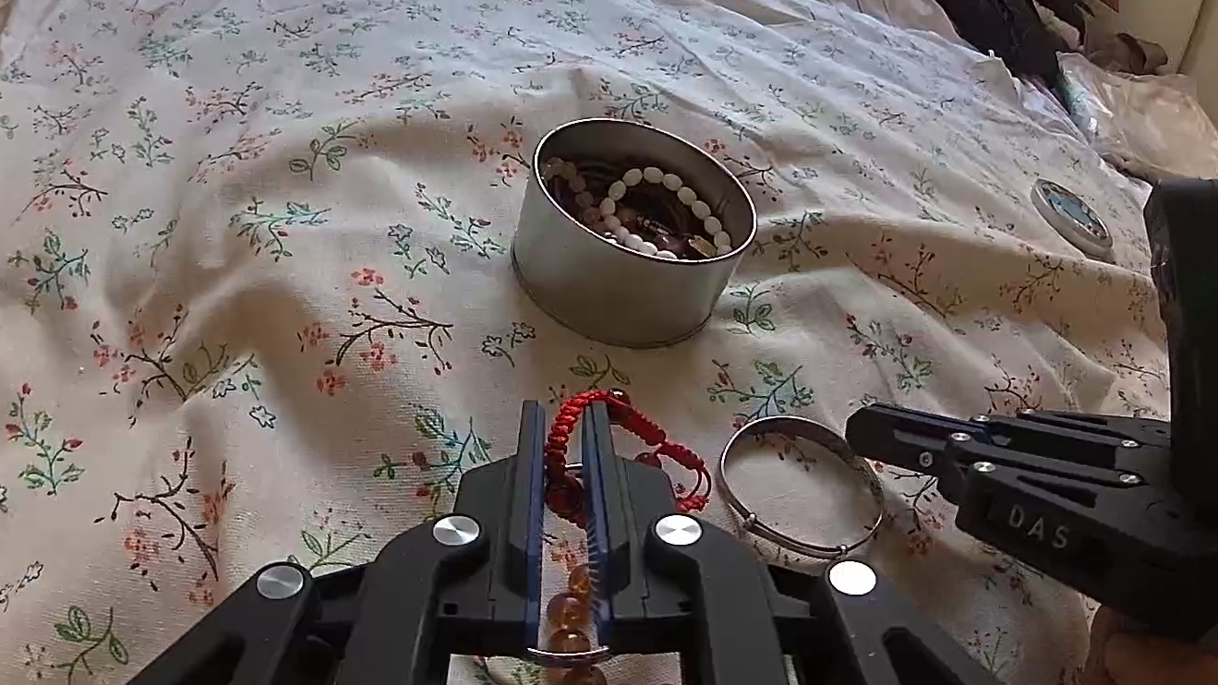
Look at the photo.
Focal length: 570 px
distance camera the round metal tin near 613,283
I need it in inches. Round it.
Roughly 8 inches.
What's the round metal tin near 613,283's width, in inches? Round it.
It's about 3 inches across.
